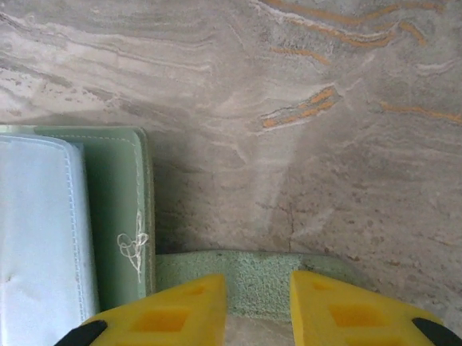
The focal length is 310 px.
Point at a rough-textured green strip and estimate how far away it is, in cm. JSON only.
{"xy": [259, 277], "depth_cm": 10.0}
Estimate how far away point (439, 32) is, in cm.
8.0
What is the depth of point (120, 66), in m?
0.111
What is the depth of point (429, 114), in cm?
8.2
